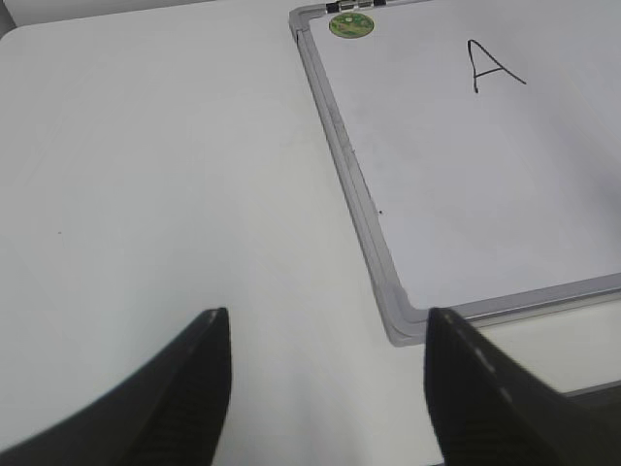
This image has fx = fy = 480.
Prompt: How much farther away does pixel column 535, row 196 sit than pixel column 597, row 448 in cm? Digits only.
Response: 36.3

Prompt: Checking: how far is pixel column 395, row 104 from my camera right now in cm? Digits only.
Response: 50.7

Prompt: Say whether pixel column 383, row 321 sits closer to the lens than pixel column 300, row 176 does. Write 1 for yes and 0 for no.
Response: 1

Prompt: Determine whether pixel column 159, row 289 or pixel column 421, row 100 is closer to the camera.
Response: pixel column 159, row 289

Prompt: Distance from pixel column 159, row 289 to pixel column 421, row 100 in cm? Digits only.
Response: 32.6

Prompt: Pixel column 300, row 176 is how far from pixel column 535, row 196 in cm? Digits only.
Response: 21.2

